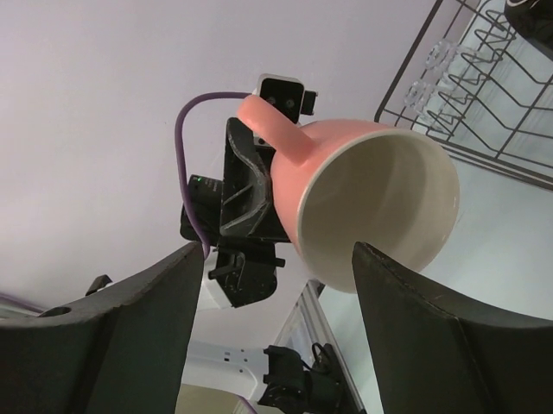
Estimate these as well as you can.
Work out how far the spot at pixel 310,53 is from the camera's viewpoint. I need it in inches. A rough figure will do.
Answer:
26 in or so.
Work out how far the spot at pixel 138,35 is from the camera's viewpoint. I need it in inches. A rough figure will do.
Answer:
24 in or so.
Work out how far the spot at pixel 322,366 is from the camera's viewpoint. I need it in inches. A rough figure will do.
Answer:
25 in or so.
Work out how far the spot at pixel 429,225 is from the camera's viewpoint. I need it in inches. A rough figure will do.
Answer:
7 in or so.
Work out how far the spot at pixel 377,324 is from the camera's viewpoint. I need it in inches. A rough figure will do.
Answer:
5 in or so.
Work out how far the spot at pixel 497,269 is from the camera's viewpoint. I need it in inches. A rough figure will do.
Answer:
15 in or so.
